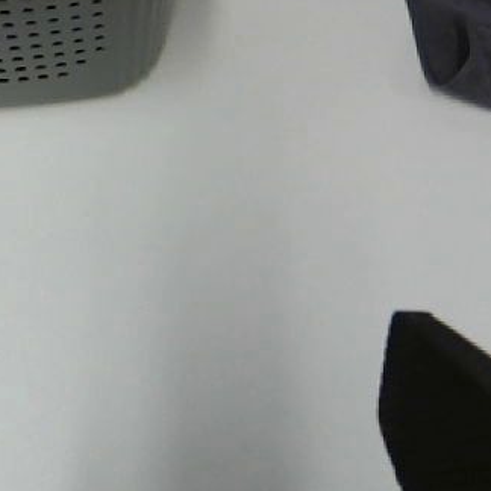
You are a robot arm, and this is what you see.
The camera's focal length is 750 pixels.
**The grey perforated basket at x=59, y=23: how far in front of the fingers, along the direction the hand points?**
About 24.8 centimeters.

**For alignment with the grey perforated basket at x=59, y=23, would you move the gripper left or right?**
Left.

